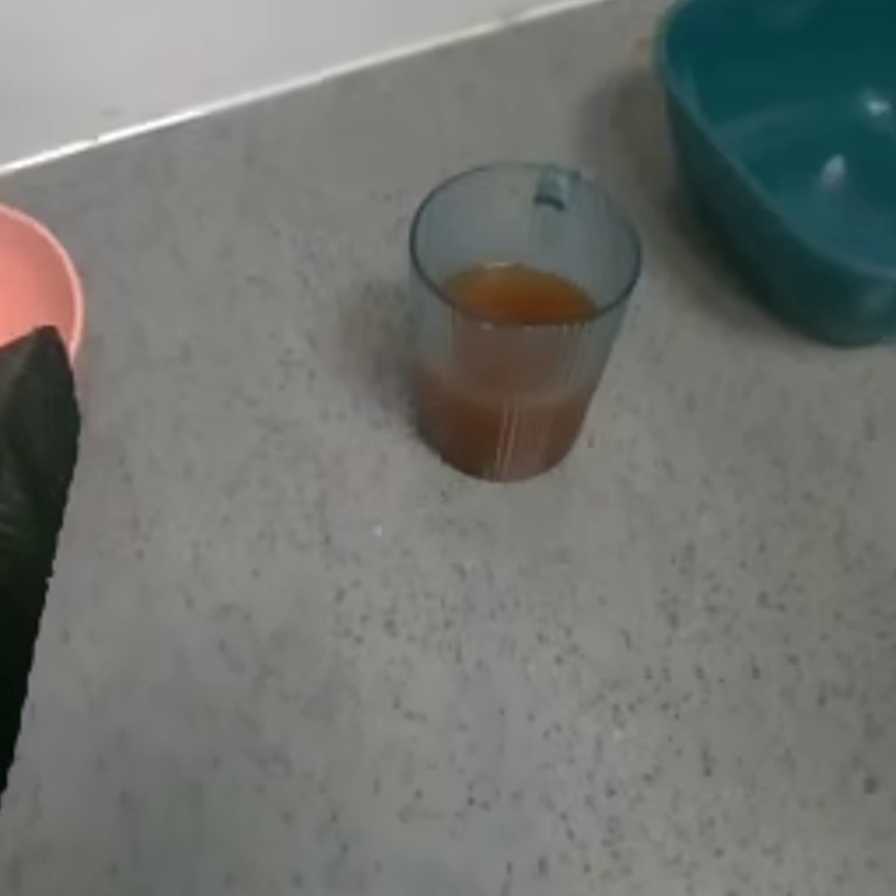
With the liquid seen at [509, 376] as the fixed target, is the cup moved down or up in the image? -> down
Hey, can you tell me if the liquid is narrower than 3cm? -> no
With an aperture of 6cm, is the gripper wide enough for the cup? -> no
